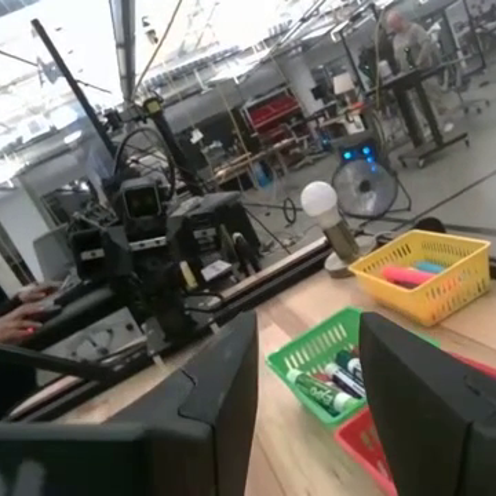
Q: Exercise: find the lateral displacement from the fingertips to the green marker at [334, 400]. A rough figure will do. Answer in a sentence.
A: The horizontal offset in the image from the tool tip to the green marker at [334, 400] is 51 millimeters right.
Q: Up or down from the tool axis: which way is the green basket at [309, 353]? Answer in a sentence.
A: In gripper coordinates, pointing straight at the green basket at [309, 353] requires the gripper to move down.
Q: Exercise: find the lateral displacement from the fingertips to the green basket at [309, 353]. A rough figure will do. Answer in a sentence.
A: The horizontal offset in the image from the tool tip to the green basket at [309, 353] is 35 millimeters right.
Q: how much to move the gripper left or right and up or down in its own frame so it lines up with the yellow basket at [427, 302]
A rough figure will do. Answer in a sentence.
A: The alignment correction needed for the yellow basket at [427, 302] in gripper coordinates is 157 millimeters right and 159 millimeters down.
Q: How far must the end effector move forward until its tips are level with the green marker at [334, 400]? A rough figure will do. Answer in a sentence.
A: Counting only the direction the gripper points, the green marker at [334, 400] is ahead of the jaw tips by 233 millimeters.
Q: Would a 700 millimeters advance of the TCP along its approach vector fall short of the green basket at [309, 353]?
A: no
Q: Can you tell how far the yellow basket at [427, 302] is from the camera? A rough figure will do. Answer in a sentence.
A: From the lens, the yellow basket at [427, 302] is about 464 millimeters away.
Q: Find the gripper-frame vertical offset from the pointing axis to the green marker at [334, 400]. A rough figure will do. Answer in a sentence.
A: On the wrist cam picture, the green marker at [334, 400] is away from where the fingers aim, vertically, by 212 millimeters down.
